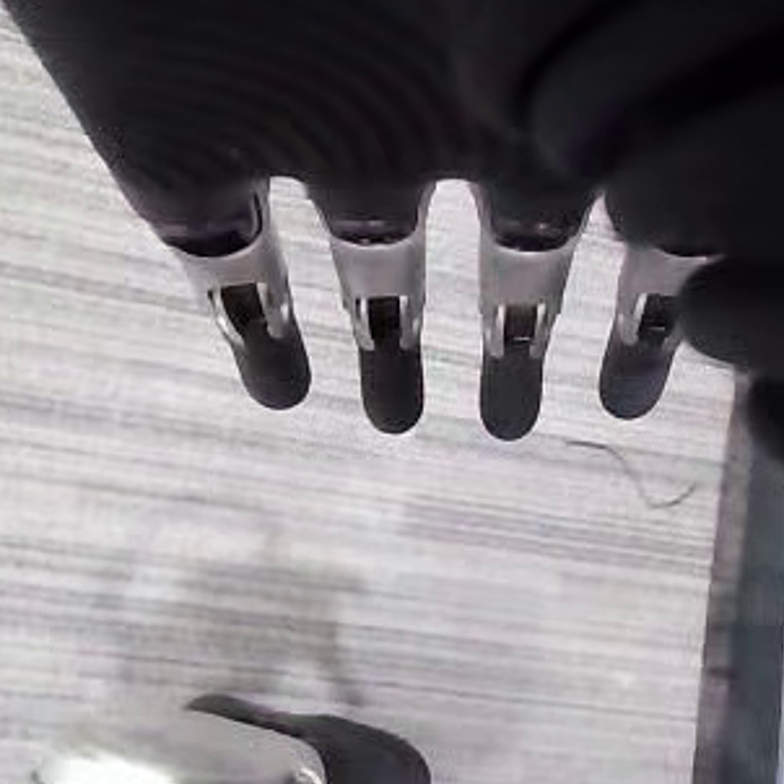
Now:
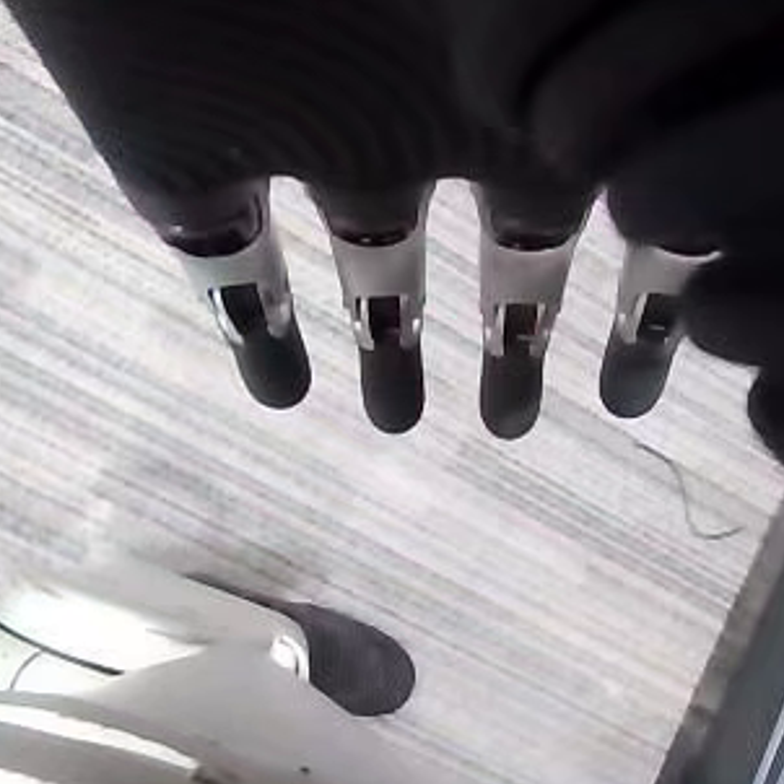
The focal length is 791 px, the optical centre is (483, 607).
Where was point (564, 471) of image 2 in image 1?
[510, 493]
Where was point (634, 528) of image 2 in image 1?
[593, 522]
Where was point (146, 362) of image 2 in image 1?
[85, 537]
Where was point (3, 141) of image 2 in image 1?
out of view
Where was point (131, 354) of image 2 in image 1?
[68, 535]
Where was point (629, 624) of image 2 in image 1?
[619, 614]
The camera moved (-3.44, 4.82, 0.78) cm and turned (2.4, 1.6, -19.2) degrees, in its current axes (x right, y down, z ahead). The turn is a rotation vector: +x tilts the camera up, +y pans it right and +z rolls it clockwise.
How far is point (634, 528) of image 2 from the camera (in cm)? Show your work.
Match in image 1: (593, 522)
Lens distortion: small
With the camera's turn undone = (593, 522) rotated by (-2.4, -1.6, 19.2) degrees = (587, 592)
Disparity in y = 592 - 528 = 64 px
Pixels from centre = 592 - 607 = -15 px
Depth = (focal length * move down - pixels from centre * move ahead) / disparity = (791 * 4.82 - (-15) * 0.78) / 64 = (3812.62 - (-11.7)) / 64 = 3824.32 / 64 = 59.8 cm
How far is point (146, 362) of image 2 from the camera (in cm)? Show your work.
Match in image 1: (85, 537)
Lens distortion: small
With the camera's turn undone = (85, 537) rotated by (-2.4, -1.6, 19.2) degrees = (100, 437)
Disparity in y = 437 - 362 = 75 px
Pixels from centre = 437 - 607 = -170 px
Depth = (focal length * move down - pixels from centre * move ahead) / disparity = (791 * 4.82 - (-170) * 0.78) / 75 = (3812.62 - (-132.6)) / 75 = 3945.22 / 75 = 52.6 cm
